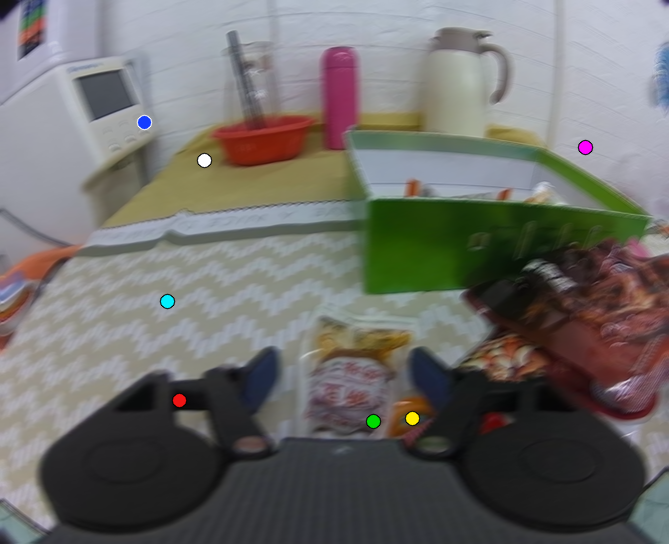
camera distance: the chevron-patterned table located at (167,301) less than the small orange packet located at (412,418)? No
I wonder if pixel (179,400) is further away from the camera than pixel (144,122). No
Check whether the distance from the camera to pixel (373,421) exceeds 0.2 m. No
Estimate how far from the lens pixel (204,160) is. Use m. 0.523
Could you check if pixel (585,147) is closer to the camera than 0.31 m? No
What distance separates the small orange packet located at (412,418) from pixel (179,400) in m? 0.091
